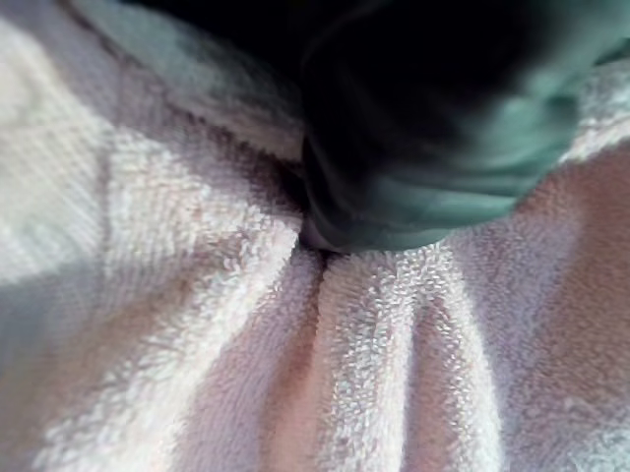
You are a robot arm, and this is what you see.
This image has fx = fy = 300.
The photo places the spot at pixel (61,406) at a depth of 71 millimeters.
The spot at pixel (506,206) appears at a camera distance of 70 millimeters.
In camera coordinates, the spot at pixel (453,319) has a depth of 78 millimeters.
